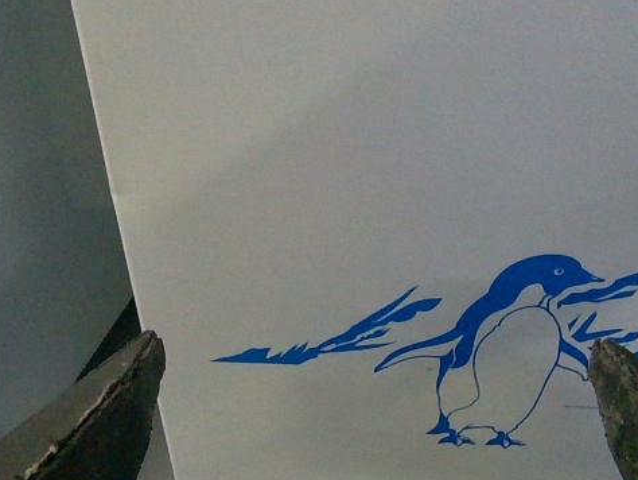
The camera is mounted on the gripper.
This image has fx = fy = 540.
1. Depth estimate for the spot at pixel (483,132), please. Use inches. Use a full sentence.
The camera sees the spot at pixel (483,132) at a depth of 8.0 in.
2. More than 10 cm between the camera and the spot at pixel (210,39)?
yes
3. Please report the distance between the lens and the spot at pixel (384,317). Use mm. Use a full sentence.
The spot at pixel (384,317) is at a depth of 246 mm.
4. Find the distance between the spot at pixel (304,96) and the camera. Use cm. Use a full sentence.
The z-distance from the camera to the spot at pixel (304,96) is 19.8 cm.
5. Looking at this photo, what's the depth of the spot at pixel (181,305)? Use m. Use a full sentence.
Measured from the camera, the spot at pixel (181,305) is 0.250 m away.
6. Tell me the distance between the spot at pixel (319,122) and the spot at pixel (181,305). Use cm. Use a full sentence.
Taking depth into account, the spot at pixel (319,122) and the spot at pixel (181,305) are 10.9 cm apart.
